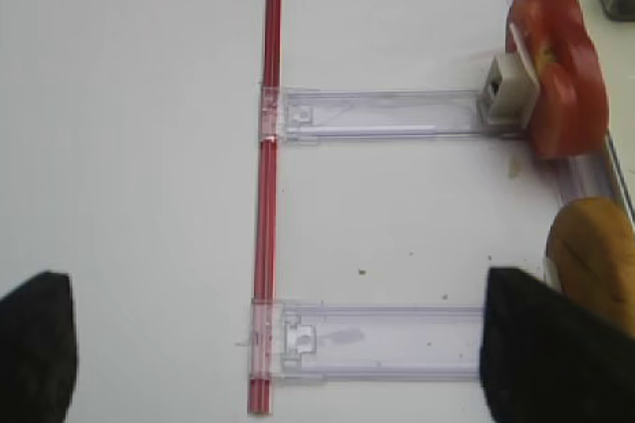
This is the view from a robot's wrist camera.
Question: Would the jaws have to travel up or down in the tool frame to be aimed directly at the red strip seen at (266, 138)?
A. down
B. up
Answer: A

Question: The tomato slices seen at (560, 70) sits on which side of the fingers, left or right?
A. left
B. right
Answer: B

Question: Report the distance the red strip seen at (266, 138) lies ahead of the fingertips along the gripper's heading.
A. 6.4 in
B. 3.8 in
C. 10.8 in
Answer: C

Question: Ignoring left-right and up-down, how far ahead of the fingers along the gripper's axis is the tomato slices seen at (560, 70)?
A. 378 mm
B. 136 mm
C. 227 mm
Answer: C

